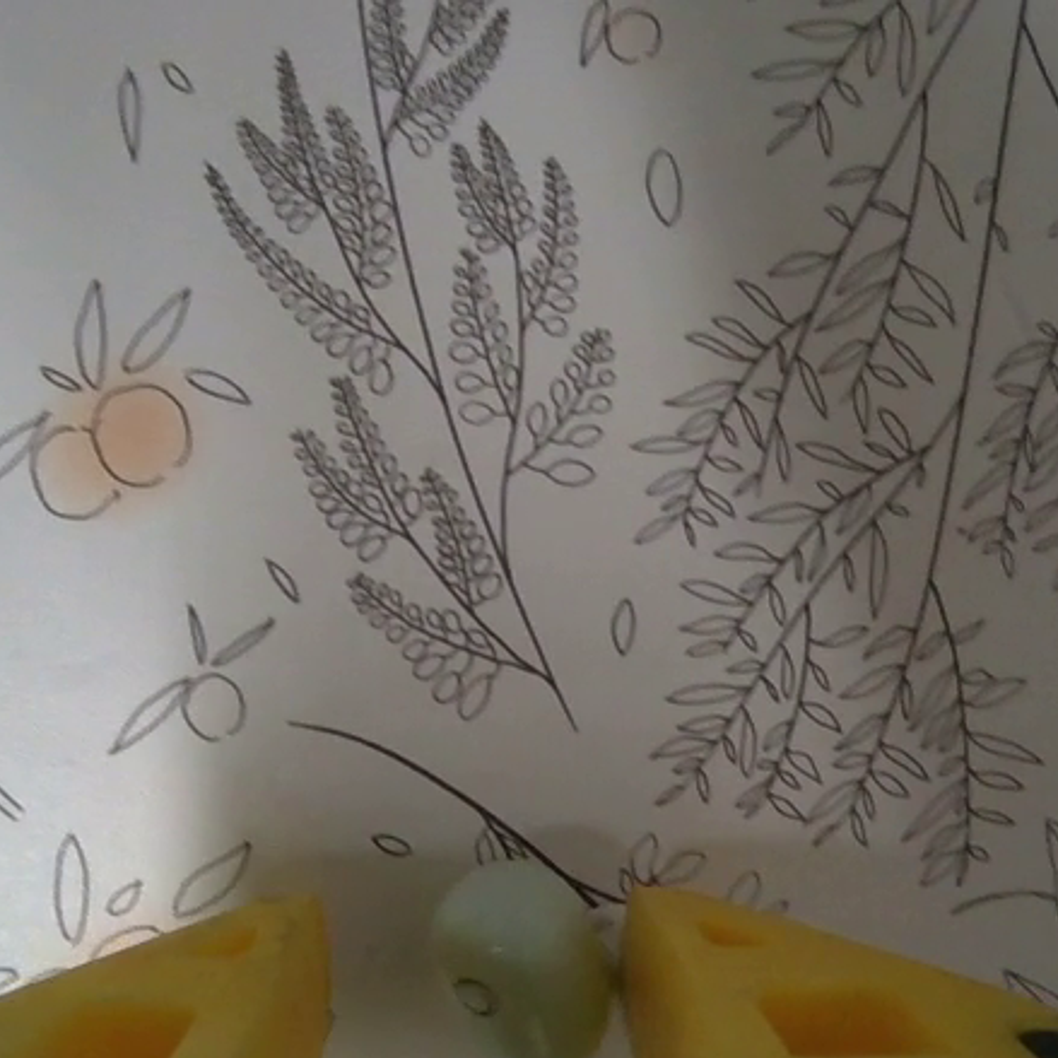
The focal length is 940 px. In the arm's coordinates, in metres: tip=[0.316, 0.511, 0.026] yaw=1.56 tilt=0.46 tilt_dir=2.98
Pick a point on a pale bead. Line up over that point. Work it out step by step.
Pale bead: pixel (524, 962)
Where the gripper would land: (476, 933)
Error right in the image ~ 0.004 m
Error up in the image ~ -0.003 m
Image right, in the arm's axes = (cos(yaw), sin(yaw)) = (cos(1.56), sin(1.56)) = (0.011, 1.000)
Image up, in the arm's axes = (-sin(yaw), cos(yaw)) = (-1.000, 0.011)
Move = error right * image right + error up * image up = 0.004 * (0.011, 1.000) + (-0.003) * (-1.000, 0.011) = (0.003, 0.004) m
Goal = tip + move = (0.316, 0.511) + (0.003, 0.004) = (0.319, 0.515) m
Distance to move = sqrt(0.003**2 + 0.004**2) = 0.005 m
Lined up already (within 0.02 m)? 0.005 < 0.02, so yes
